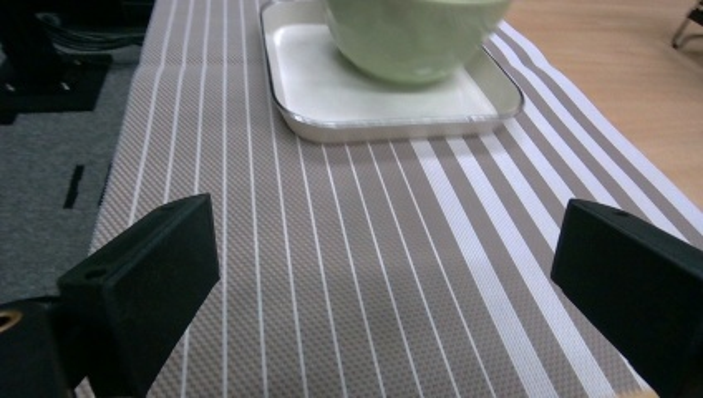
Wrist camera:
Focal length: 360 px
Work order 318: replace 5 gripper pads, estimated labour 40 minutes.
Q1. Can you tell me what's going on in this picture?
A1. A gripper's two dark fingers are open above a striped cloth, with a green bowl sitting in a shallow metal-rimmed white tray just ahead.

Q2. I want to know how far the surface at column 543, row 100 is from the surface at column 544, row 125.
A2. 3cm.

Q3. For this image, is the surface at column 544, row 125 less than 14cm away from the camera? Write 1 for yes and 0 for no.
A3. 0

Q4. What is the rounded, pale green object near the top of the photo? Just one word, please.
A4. Bowl

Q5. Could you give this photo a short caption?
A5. Robot gripper approaching a tabletop

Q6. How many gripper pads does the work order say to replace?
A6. 5 gripper pads

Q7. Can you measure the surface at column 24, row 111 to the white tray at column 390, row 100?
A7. 128cm.

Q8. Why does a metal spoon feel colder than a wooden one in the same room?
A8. Metal conducts heat away from your hand faster than wood does.

